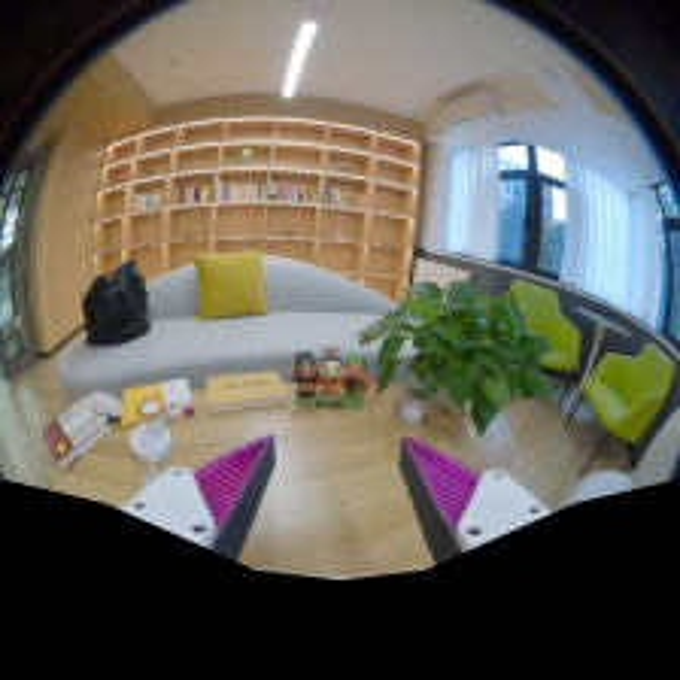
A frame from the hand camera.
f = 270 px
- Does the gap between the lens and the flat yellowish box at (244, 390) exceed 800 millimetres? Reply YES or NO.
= NO
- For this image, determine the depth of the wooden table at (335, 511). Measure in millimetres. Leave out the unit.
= 360
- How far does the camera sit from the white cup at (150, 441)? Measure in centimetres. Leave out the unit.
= 38
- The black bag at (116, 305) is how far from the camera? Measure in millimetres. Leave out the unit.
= 816
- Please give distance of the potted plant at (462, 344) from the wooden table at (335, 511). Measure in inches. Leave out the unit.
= 15
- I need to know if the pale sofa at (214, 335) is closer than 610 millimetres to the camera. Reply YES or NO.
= NO
